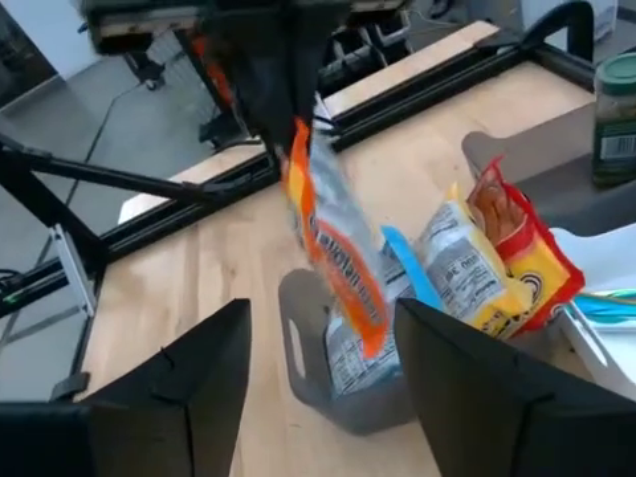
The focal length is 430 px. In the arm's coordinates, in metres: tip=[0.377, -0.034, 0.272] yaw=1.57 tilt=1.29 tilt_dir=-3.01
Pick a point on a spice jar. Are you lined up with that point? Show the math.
Spice jar: at (626, 113)
Where the gripper would land if lowered straight down: below the image
Offset right in the image: about 0.222 m
Offset up in the image: about 0.262 m
Image right, in the arm's axes = (cos(yaw), sin(yaw)) = (cos(1.57), sin(1.57)) = (0.001, 1.000)
Image up, in the arm's axes = (-sin(yaw), cos(yaw)) = (-1.000, 0.001)
Move = offset right * image right + offset up * image up = 0.222 * (0.001, 1.000) + 0.262 * (-1.000, 0.001) = (-0.262, 0.222) m
Goal = tip + move = (0.377, -0.034) + (-0.262, 0.222) = (0.115, 0.188) m
Length of the move = sqrt((-0.262)^2 + 0.222^2) = 0.343 m
Lined up (within 0.02 m)? 0.343 >= 0.02, so no
